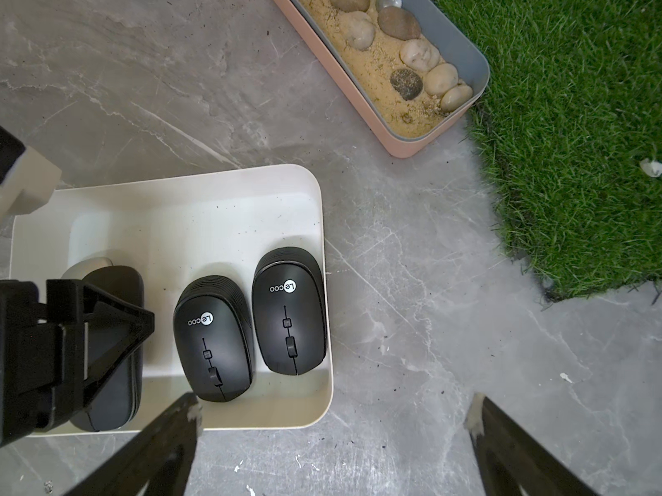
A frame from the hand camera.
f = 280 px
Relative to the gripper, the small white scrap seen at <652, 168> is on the right.
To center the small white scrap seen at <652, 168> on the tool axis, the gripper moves 24.3cm to the right and 4.4cm up.
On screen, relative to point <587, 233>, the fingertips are lower.
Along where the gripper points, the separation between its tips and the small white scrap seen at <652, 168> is 15.4cm.
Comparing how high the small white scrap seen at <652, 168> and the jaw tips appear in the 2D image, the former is higher.
